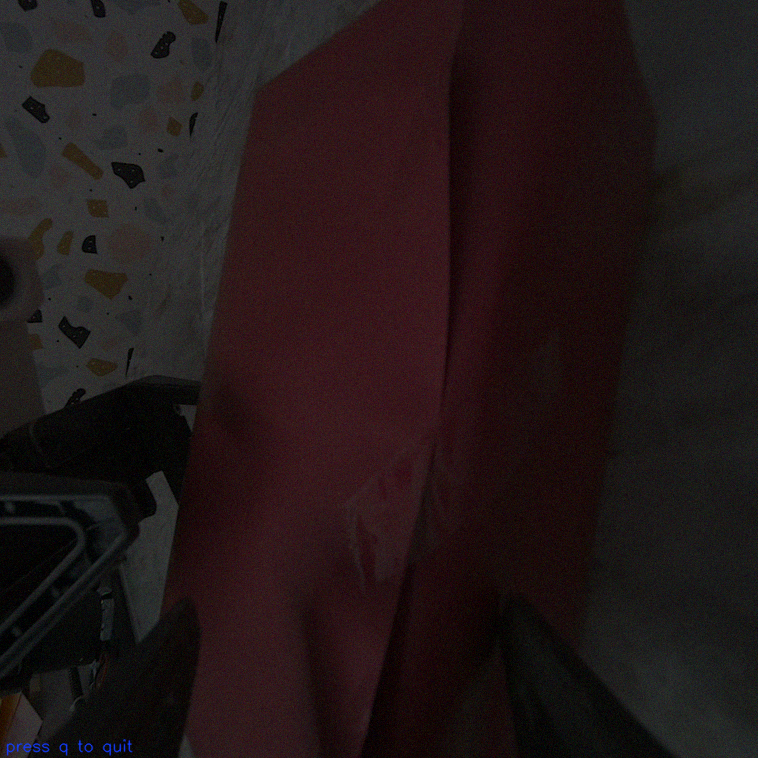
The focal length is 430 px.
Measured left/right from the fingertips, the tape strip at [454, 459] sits 2.1 centimeters right.
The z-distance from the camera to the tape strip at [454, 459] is 7.9 centimeters.
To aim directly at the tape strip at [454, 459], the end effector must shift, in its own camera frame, up.
